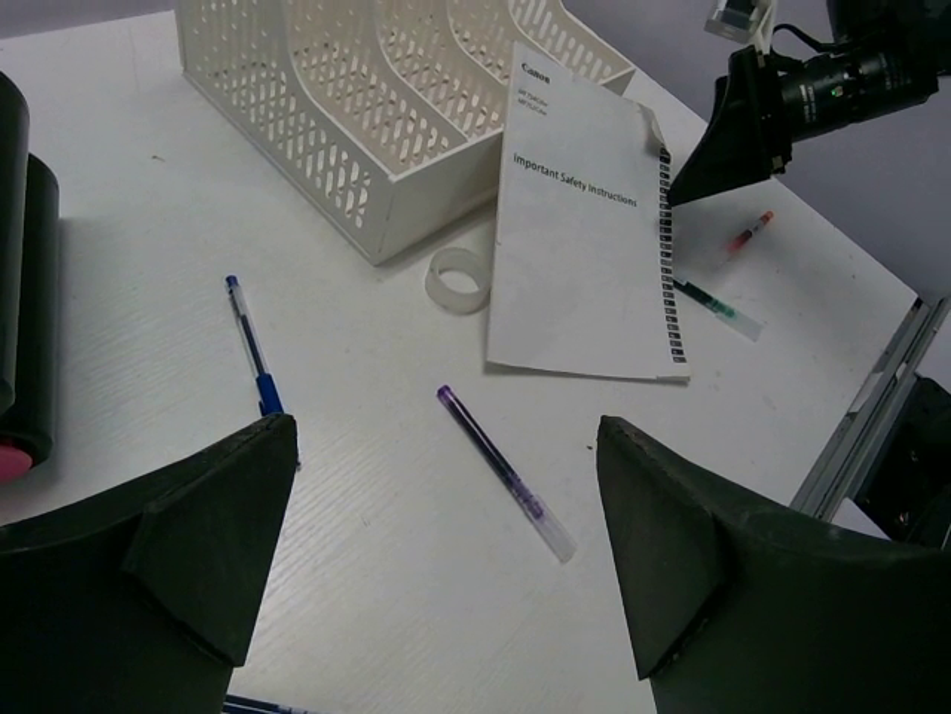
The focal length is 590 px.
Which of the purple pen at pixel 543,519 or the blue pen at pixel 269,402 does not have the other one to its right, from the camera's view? The purple pen
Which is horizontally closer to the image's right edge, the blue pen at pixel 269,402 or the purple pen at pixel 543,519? The purple pen
